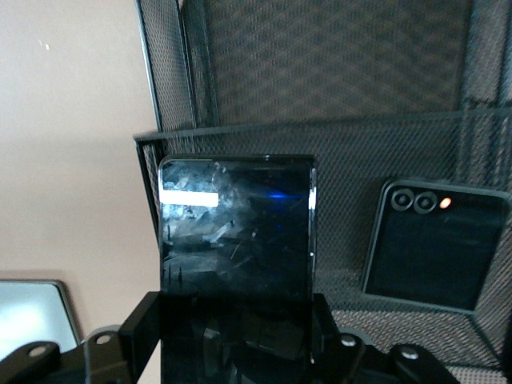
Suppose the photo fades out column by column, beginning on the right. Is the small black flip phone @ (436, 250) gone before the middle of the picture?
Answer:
yes
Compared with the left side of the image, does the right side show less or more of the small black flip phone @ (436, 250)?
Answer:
more
